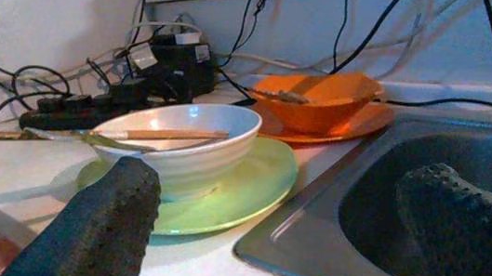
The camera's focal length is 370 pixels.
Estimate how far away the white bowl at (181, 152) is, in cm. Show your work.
True size ~ 12.8 cm
Endpoints: (100, 157), (251, 148)
Apparent size = sqrt((251 - 100)**2 + (157 - 148)**2) = 151 px
Depth = focal length * true size / apparent size = 370 * 12.8 / 151 = 31.4 cm
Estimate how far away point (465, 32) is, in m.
0.534
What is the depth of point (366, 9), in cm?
59.3
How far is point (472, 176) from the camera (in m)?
0.501
